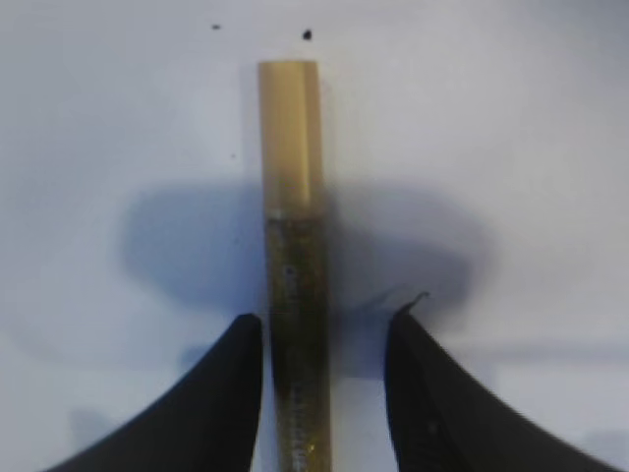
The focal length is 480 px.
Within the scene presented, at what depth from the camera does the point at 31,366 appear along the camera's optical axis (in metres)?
0.134

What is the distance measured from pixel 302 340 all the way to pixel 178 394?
3.3 cm

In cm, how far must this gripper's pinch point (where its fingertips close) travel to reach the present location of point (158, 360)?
4.5

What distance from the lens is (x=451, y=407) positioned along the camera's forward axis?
7.8cm

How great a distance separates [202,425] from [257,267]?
0.049 m

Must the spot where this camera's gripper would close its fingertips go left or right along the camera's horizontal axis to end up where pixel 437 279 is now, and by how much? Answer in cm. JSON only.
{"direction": "right", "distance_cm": 2.7}

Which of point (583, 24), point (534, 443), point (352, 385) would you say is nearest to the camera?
point (534, 443)

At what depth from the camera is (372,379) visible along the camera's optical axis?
125 millimetres

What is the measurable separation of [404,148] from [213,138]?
43mm

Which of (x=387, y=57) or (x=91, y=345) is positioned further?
(x=91, y=345)

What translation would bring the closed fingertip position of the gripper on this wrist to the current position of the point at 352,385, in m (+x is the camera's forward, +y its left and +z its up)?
(0.005, -0.007, -0.011)

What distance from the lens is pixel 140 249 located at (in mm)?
120

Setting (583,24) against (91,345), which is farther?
(91,345)

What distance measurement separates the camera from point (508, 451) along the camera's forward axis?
0.212 feet

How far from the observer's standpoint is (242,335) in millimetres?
104

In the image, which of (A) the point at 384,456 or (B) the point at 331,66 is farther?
(A) the point at 384,456

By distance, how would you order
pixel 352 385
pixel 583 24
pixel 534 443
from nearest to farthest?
pixel 534 443, pixel 583 24, pixel 352 385

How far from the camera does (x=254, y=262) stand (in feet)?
0.385

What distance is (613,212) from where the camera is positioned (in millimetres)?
106

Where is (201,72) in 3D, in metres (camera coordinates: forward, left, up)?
(0.105, 0.025, 0.032)

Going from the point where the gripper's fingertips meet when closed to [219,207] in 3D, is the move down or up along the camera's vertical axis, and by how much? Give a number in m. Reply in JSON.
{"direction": "up", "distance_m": 0.034}

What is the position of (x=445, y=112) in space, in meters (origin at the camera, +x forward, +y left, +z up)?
(0.103, -0.028, 0.023)

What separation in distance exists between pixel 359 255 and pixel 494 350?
0.041 meters

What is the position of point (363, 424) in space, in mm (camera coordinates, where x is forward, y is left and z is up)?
(129, -13, -54)

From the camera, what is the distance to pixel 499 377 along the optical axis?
121 mm

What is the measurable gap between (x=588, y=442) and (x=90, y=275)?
0.133 metres

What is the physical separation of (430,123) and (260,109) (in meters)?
0.036
